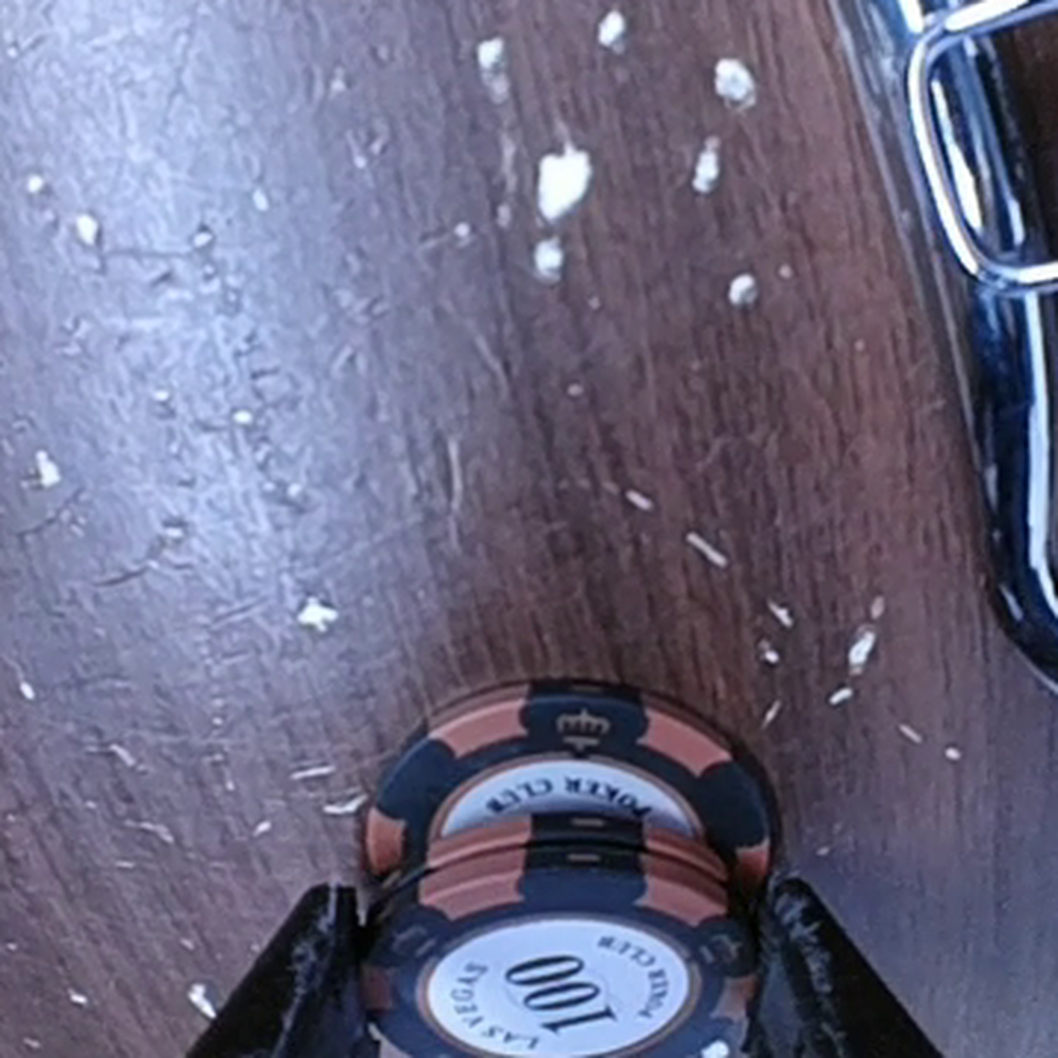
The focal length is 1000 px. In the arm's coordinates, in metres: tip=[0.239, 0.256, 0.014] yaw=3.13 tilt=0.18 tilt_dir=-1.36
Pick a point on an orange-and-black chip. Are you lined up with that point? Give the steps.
Orange-and-black chip: at (561, 965)
Where the gripper would land: (561, 932)
Offset right in the picture ≈ 0.001 m
Offset up in the picture ≈ 0.011 m (measured in the arm's xy plane; from this camera angle, the point appears below the landing spot)
Picture right, in the arm's axes = (cos(yaw), sin(yaw)) = (cos(3.13), sin(3.13)) = (-1.000, 0.012)
Picture up, in the arm's axes = (-sin(yaw), cos(yaw)) = (-0.012, -1.000)
Move = offset right × picture right + offset up × picture up = 0.001 × (-1.000, 0.012) + 0.011 × (-0.012, -1.000) = (-0.001, -0.011) m
Goal = tip + move = (0.239, 0.256) + (-0.001, -0.011) = (0.238, 0.245) m
Length of the move = √((-0.001)² + (-0.011)²) = 0.011 m
Lined up (within 0.02 m)? 0.011 < 0.02, so yes
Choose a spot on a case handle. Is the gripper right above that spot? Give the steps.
Case handle: at (1003, 284)
Where the gripper would land: (561, 932)
Offset right in the picture ≈ 0.031 m
Offset up in the picture ≈ 0.067 m
Picture right, in the arm's axes = (cos(yaw), sin(yaw)) = (cos(3.13), sin(3.13)) = (-1.000, 0.012)
Picture up, in the arm's axes = (-sin(yaw), cos(yaw)) = (-0.012, -1.000)
Move = offset right × picture right + offset up × picture up = 0.031 × (-1.000, 0.012) + 0.067 × (-0.012, -1.000) = (-0.032, -0.067) m
Goal = tip + move = (0.239, 0.256) + (-0.032, -0.067) = (0.207, 0.189) m
Length of the move = √((-0.032)² + (-0.067)²) = 0.074 m
Lined up (within 0.02 m)? 0.074 ≥ 0.02, so no
